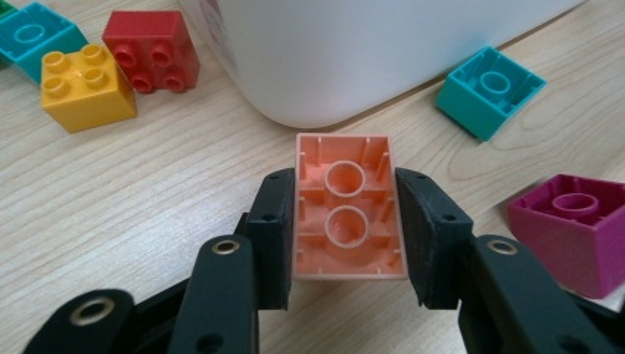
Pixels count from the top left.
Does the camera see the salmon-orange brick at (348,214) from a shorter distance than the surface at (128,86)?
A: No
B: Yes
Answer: B
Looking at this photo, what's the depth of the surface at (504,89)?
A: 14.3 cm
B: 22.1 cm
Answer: A
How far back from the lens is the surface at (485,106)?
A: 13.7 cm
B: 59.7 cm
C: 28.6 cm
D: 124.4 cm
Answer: A
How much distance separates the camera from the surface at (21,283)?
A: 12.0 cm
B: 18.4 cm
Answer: A
